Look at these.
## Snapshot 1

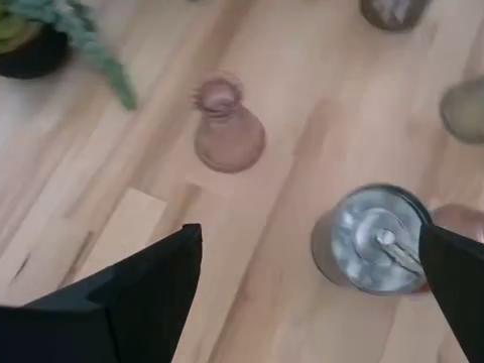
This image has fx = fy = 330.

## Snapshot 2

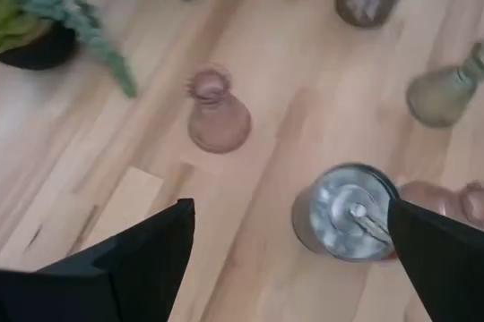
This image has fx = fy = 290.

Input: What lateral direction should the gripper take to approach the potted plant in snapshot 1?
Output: Left.
